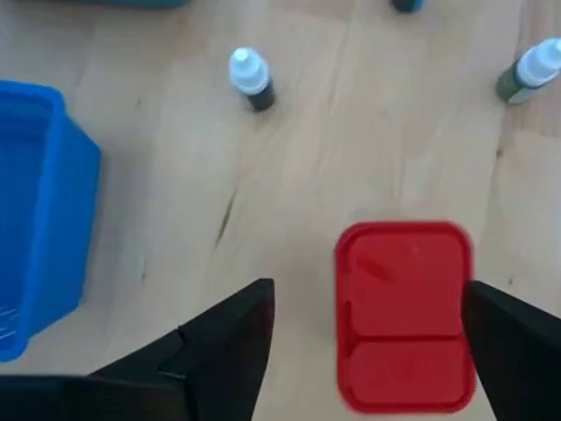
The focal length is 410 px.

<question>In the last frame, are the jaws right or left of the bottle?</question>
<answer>left</answer>
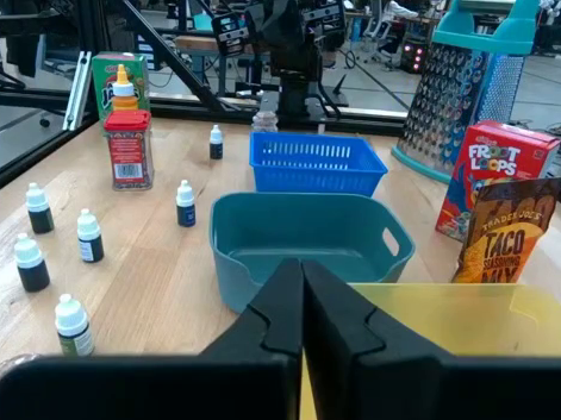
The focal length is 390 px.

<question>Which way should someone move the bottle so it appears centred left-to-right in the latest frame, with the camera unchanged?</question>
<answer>right</answer>
